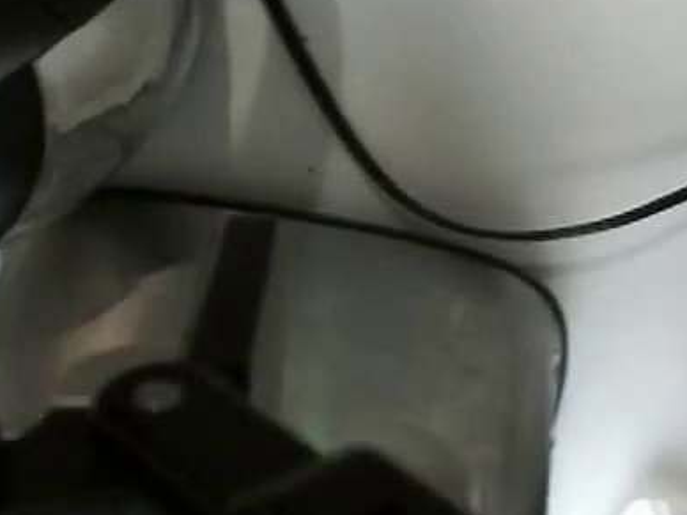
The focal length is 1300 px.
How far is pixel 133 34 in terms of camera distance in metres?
0.48

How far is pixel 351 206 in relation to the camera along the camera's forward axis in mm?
597

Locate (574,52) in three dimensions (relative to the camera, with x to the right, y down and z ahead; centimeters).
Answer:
(10.0, -8.9, 55.0)

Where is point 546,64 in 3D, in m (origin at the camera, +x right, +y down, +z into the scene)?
(0.088, -0.084, 0.555)

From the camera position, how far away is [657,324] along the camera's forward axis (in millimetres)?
605

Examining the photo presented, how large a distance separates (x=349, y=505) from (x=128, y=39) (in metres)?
0.41

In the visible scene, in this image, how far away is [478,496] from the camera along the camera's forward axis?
1.526ft

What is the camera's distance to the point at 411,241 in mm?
595

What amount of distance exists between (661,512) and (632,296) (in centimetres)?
12.4

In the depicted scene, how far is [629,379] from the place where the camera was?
620 millimetres

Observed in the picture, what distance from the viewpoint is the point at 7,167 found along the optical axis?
1.291 feet

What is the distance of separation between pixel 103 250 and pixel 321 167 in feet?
0.35

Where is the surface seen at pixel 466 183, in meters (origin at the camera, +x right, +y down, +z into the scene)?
(0.056, -0.034, 0.585)

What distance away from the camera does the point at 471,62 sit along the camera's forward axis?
55.8 cm

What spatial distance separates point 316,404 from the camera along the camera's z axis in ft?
1.53
